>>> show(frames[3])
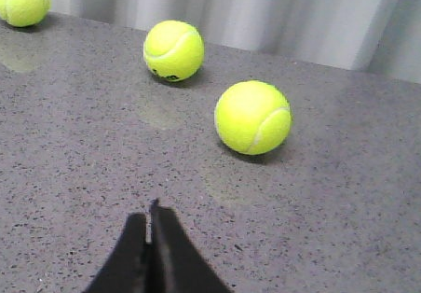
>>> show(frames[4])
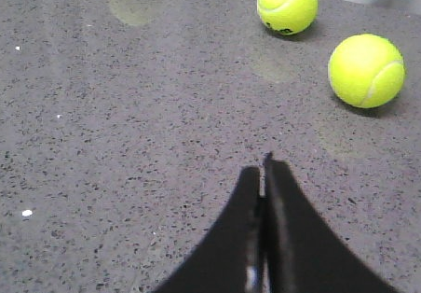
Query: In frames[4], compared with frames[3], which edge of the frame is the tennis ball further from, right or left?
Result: left
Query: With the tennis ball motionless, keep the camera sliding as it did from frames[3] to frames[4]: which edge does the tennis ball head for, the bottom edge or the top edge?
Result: the top edge
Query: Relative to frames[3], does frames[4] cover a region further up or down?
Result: down
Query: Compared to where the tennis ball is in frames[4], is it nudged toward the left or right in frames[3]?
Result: left
